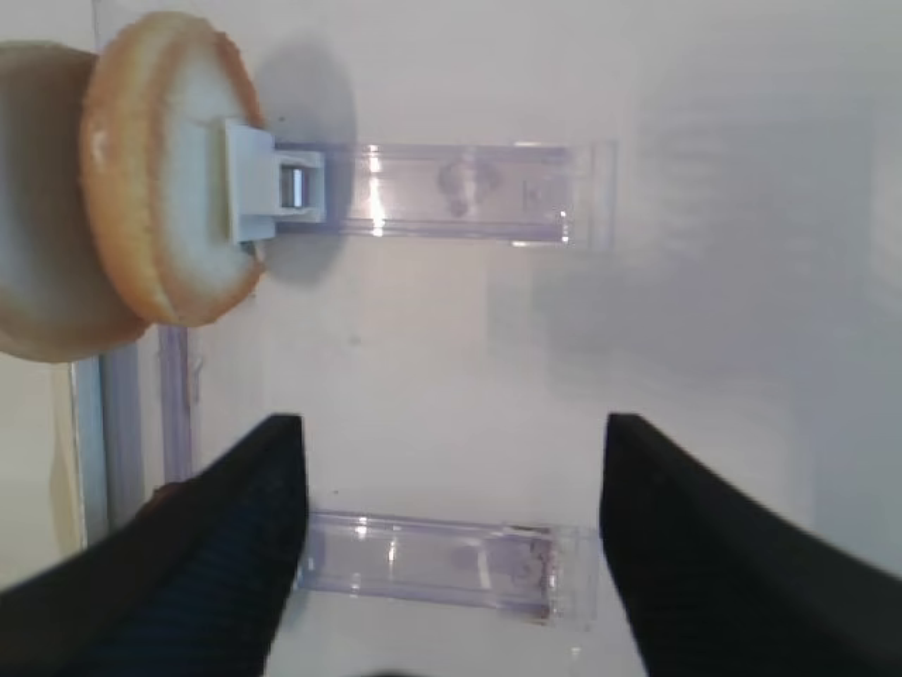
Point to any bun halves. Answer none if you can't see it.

(169,185)

